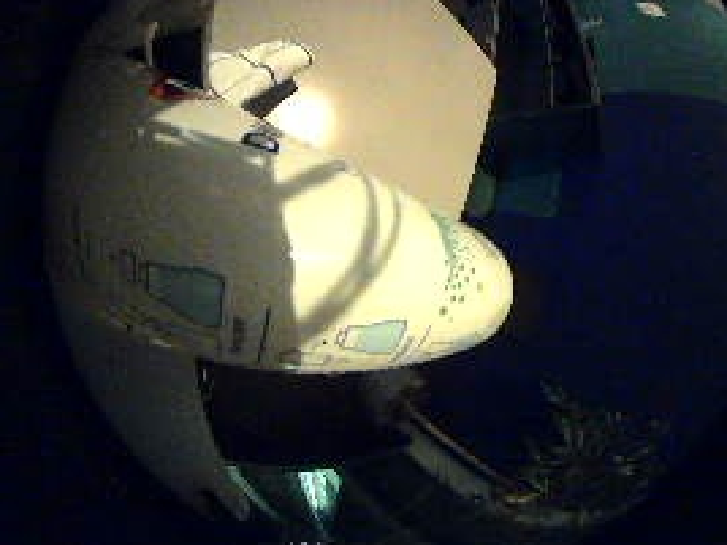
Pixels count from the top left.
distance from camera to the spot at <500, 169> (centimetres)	117.9
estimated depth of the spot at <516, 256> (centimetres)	117.4
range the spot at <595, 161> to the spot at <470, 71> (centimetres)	120.1
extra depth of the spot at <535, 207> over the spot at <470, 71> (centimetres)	71.3
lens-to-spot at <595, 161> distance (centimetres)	58.8
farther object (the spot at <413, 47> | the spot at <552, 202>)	spot at <552, 202>
